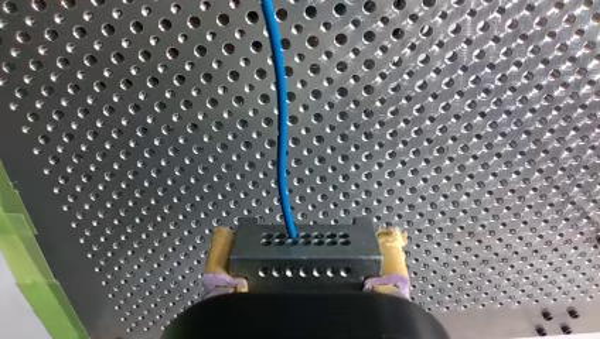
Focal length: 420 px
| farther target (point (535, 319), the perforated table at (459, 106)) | Point (535, 319). |
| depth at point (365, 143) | 0.352 meters. |
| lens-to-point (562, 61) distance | 0.316 meters. |
